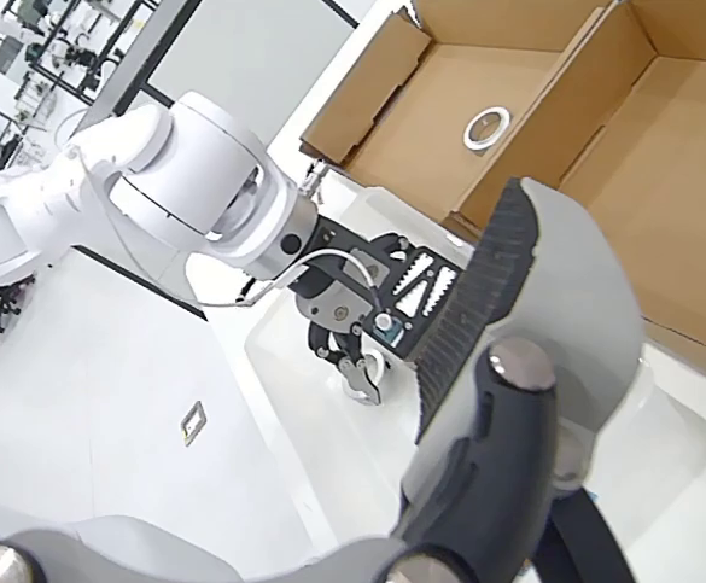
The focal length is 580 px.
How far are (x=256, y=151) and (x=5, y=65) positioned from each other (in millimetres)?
5672

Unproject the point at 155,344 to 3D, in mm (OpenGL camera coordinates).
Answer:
(-973, -281, -2715)

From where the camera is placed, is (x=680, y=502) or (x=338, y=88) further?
(x=338, y=88)

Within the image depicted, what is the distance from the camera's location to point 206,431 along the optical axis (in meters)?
2.077

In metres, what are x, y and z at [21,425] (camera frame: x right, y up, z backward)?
(-2.085, -0.882, -3.397)

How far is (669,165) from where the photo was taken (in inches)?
18.18

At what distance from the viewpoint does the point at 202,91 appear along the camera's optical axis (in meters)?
1.099

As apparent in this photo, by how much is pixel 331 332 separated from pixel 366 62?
16.50 inches

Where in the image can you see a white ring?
(490, 127)

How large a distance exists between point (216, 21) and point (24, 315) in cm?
427.1

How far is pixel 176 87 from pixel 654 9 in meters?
0.857

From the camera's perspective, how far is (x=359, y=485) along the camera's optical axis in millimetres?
524

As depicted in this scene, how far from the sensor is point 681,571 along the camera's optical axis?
1.168 feet

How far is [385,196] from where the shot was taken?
511 mm

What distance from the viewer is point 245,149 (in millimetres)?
377

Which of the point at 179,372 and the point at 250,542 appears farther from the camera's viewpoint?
the point at 179,372

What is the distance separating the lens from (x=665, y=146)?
469 mm

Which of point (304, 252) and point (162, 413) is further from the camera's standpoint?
point (162, 413)
